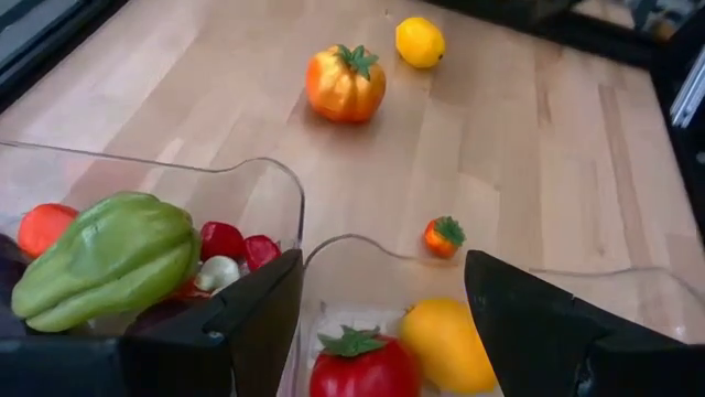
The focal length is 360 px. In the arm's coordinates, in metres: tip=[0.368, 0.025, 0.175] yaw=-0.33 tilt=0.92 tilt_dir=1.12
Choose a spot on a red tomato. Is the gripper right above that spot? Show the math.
Red tomato: at (355, 369)
Where the gripper would land: (343, 342)
Offset right in the picture ≈ 0.006 m
Offset up in the picture ≈ -0.016 m
Picture right, in the arm's axes = (cos(yaw), sin(yaw)) = (cos(-0.33), sin(-0.33)) = (0.946, -0.324)
Picture up, in the arm's axes = (-sin(yaw), cos(yaw)) = (0.324, 0.946)
Move = offset right × picture right + offset up × picture up = 0.006 × (0.946, -0.324) + (-0.016) × (0.324, 0.946) = (0.000, -0.017) m
Target = tip + move = (0.368, 0.025) + (0.000, -0.017) = (0.368, 0.008) m
Distance to move = √(0.000² + (-0.017)²) = 0.017 m
Lined up (within 0.02 m)? 0.017 < 0.02, so yes
